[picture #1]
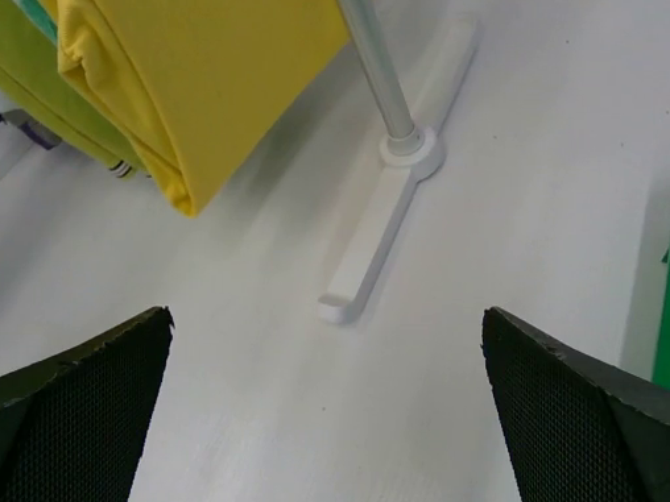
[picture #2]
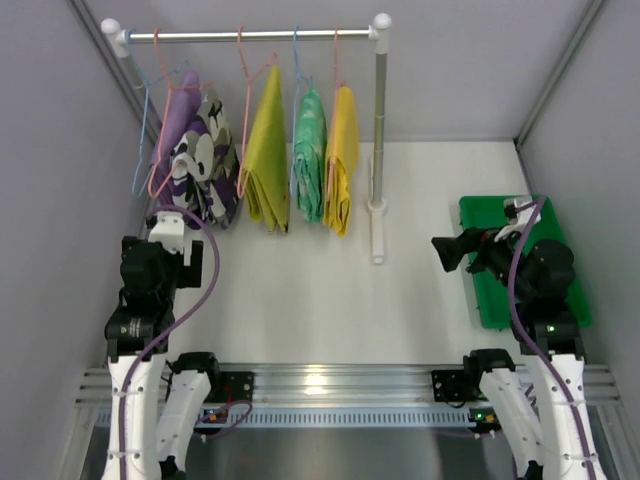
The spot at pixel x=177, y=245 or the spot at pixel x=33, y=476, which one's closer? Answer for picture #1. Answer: spot at pixel x=33, y=476
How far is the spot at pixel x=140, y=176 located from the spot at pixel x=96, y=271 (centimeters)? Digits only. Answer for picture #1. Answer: 12.6
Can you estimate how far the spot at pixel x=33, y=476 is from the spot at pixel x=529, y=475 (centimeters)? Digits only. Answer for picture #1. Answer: 9.8
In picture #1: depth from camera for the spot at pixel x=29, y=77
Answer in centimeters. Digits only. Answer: 43.1
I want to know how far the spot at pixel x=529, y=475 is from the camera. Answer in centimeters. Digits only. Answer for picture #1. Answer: 11.5
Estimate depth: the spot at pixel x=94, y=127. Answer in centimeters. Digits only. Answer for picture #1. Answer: 48.4
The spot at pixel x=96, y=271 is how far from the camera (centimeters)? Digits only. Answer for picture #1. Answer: 55.5
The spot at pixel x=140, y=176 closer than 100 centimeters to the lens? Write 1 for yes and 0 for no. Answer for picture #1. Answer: 1
